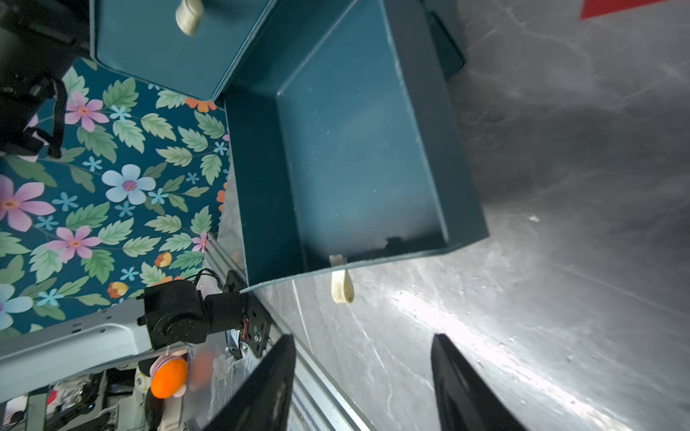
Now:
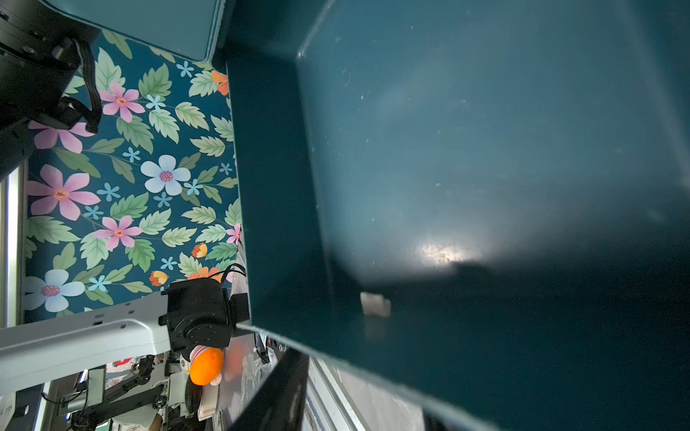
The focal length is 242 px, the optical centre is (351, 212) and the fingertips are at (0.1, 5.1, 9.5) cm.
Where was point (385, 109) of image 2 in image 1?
[343, 138]
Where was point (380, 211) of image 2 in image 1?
[341, 208]
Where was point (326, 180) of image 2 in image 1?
[301, 191]
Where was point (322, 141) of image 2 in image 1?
[298, 159]
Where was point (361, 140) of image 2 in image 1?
[327, 159]
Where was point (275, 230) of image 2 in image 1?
[265, 227]
